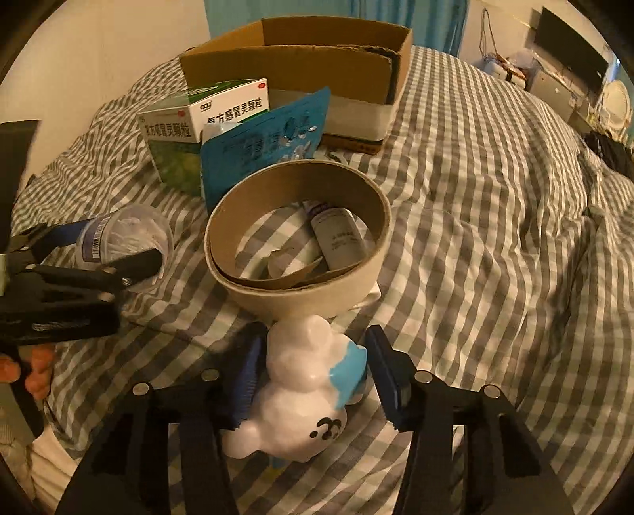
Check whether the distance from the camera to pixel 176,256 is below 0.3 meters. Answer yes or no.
yes
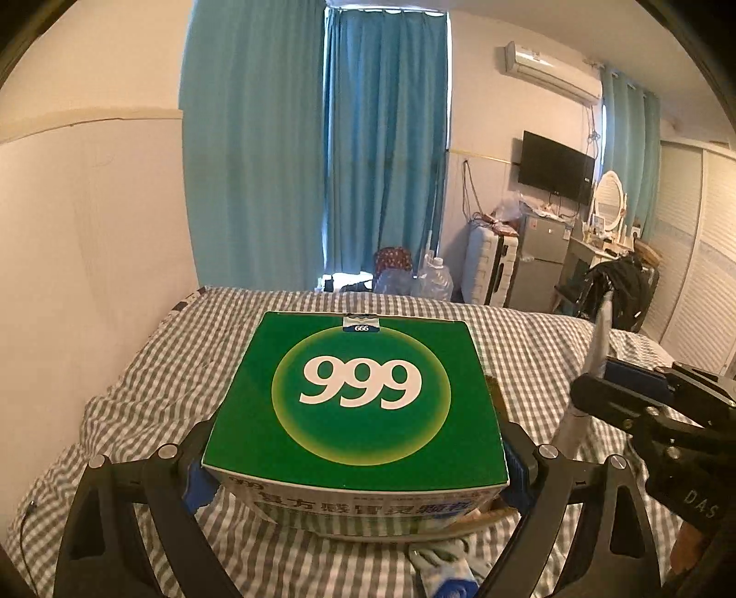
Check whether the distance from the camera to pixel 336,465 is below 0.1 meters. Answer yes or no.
yes
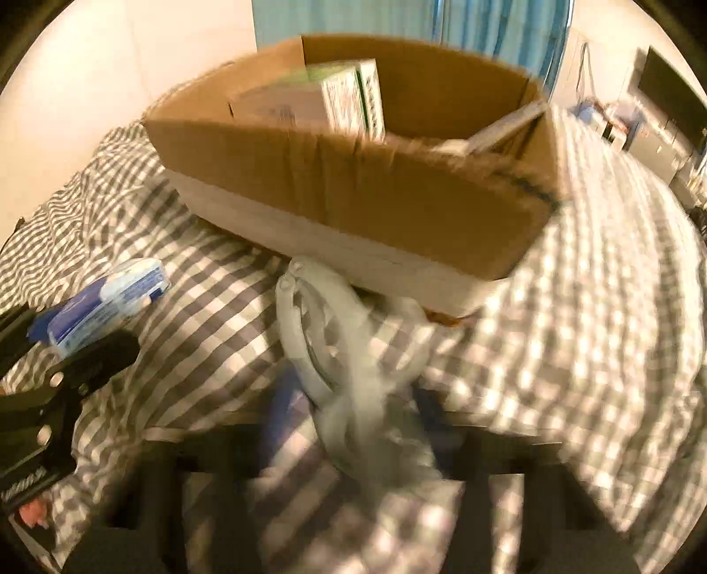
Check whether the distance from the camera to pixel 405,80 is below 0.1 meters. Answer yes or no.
no
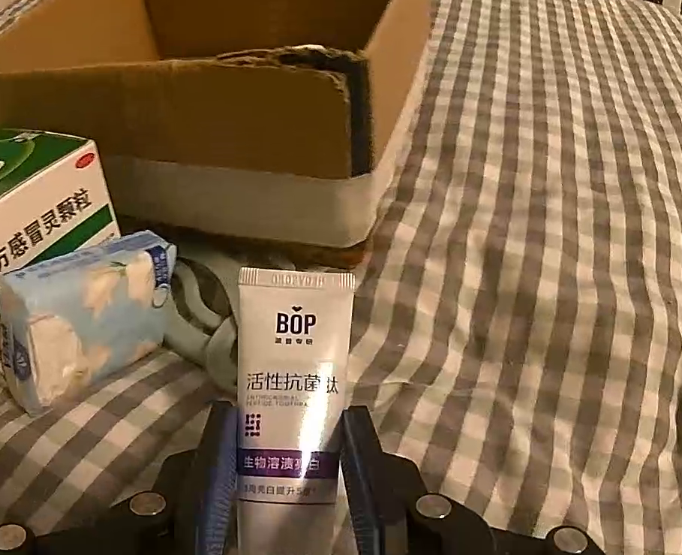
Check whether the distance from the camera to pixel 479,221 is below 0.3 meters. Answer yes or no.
yes
